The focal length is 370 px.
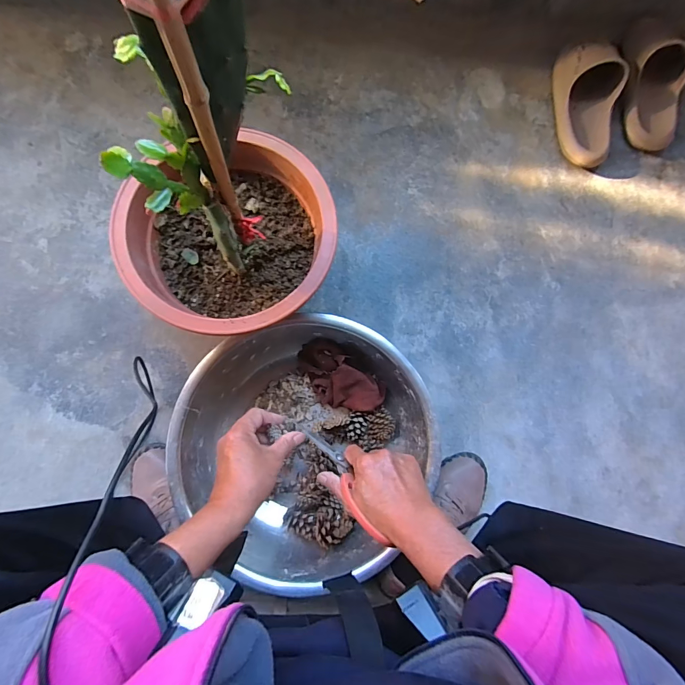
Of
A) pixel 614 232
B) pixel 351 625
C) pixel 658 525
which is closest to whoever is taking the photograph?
pixel 351 625

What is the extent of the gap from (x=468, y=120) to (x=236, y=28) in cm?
61.3

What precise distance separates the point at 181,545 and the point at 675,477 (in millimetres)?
789

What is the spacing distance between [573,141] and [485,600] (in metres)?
0.764

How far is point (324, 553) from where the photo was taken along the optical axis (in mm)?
543

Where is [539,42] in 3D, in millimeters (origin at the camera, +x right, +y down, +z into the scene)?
(400, -610, 747)

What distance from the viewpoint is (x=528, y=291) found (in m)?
0.672

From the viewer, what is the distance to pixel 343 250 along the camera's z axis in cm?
68.0

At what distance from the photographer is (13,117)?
668mm

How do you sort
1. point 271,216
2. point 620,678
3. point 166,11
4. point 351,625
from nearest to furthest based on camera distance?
point 166,11, point 620,678, point 351,625, point 271,216

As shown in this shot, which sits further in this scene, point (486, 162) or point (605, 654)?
point (486, 162)

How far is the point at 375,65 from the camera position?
2.418 ft

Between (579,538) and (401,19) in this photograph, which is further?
(401,19)

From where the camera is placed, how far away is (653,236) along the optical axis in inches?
27.11

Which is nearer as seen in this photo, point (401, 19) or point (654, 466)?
point (654, 466)

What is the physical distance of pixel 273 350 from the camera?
0.607 meters

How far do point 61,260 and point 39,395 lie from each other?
0.231 meters

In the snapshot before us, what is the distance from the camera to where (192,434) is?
545 millimetres

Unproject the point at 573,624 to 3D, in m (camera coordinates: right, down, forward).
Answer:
(0.171, 0.209, 0.272)

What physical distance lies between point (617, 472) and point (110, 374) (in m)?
0.880

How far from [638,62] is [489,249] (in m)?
0.440

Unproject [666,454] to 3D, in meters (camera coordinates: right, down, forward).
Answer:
(0.563, 0.195, 0.639)

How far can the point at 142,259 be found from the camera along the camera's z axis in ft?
1.596
